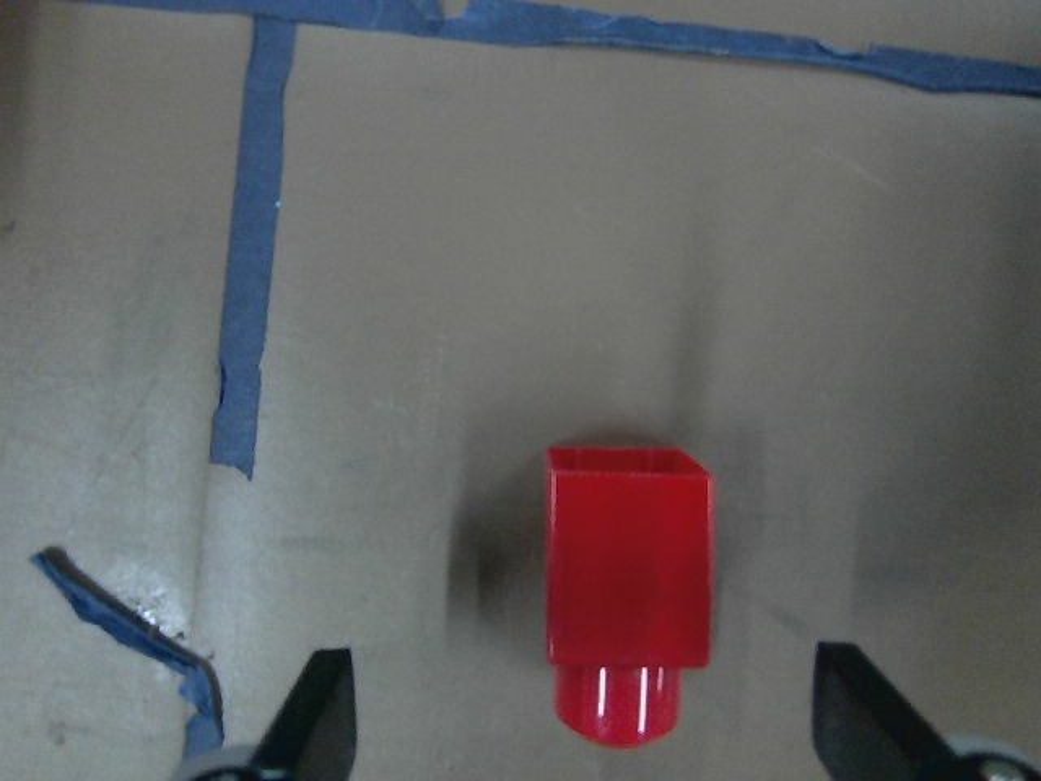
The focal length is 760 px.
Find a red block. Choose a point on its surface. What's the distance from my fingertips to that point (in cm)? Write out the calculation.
Where the fingertips would meet: pixel (579, 663), depth ≈ 16.0 cm
Red block: pixel (630, 593), depth ≈ 14.1 cm
Forward = object depth − fingertip depth = 14.1 − 16.0 = -1.9 cm
Right of the fingertips ≈ 0.8 cm
Down from the fingertips ≈ -2.0 cm
Distance = √(forward² + right² + down²) = √((-1.9)² + 0.8² + (-2.0)²) = 2.9 cm
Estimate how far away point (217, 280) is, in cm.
17.0
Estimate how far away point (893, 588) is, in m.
0.175
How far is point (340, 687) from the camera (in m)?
0.136
